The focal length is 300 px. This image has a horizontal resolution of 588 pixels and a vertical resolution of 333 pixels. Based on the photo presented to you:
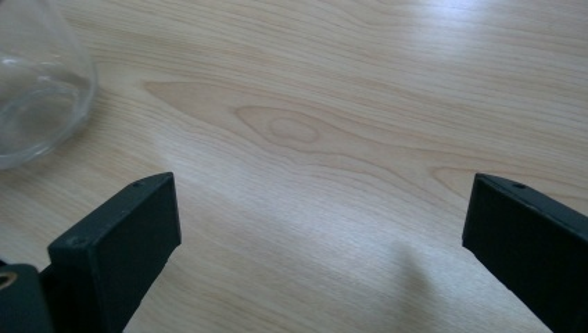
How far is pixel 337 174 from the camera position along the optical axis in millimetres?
134

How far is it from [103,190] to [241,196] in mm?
63

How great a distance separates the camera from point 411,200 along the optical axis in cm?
12.7

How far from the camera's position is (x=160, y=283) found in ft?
0.368

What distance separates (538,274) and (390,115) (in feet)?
0.317

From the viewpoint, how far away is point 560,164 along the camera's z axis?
133 mm

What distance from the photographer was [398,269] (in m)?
0.112

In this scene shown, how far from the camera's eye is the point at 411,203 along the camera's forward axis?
0.126 metres

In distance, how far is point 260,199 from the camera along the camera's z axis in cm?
12.9

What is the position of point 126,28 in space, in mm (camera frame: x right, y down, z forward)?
(-106, -89, 192)

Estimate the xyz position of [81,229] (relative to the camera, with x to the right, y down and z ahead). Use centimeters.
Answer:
(-4.2, 1.2, 5.9)

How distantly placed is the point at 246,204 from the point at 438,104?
10.8 centimetres

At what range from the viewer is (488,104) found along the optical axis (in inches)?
5.97

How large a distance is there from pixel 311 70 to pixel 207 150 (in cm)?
7.3

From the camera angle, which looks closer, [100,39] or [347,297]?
[347,297]

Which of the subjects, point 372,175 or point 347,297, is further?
point 372,175

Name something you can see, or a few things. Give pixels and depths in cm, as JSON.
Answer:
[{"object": "jar", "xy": [33, 83], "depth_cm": 16.7}]

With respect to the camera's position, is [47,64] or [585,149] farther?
[47,64]
